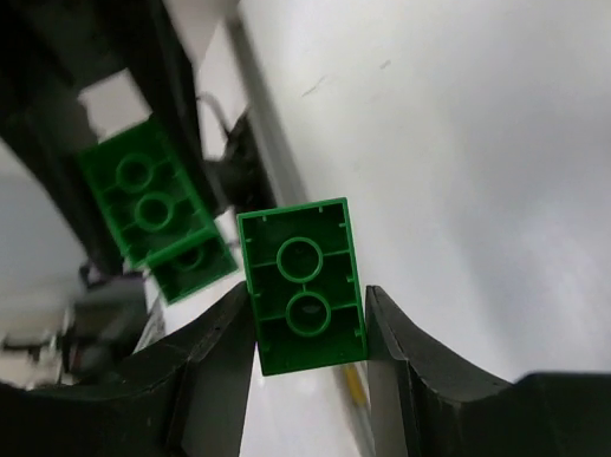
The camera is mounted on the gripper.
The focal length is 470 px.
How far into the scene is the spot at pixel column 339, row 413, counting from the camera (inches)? 17.0
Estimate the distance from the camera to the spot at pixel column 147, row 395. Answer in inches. 2.5
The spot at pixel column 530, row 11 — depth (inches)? 11.2
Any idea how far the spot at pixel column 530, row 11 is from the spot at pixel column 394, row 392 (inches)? 11.7
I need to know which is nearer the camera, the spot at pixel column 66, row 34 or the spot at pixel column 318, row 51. spot at pixel column 66, row 34
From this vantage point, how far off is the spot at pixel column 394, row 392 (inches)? 2.9
